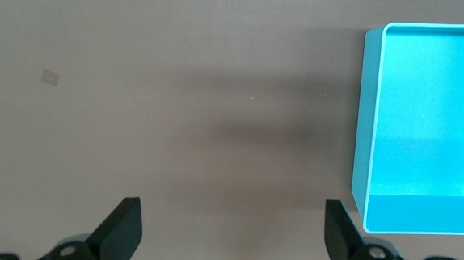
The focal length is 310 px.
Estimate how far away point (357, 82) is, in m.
0.537
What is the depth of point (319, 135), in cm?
55.7
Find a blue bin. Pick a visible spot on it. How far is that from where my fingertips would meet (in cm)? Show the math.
Where the fingertips would meet: pixel (236, 207), depth: about 16.4 cm
Blue bin: pixel (433, 165), depth: about 56.3 cm
Ahead = object depth - fingertip depth = 56.3 - 16.4 = 39.9 cm
Right of the fingertips: about 33.2 cm
Down from the fingertips: about 7.1 cm
Straight-line distance = sqrt(ahead^2 + right^2 + down^2) = sqrt(39.9^2 + 33.2^2 + 7.1^2) = 52.4 cm
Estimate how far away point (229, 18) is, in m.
0.519
